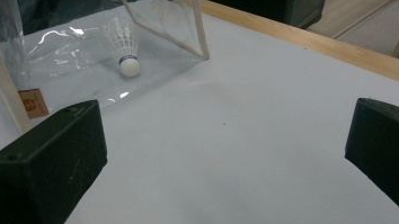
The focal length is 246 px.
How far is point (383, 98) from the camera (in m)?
0.28
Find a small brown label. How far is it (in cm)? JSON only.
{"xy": [33, 103], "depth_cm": 23.8}
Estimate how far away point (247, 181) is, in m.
0.21
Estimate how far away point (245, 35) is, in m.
0.41
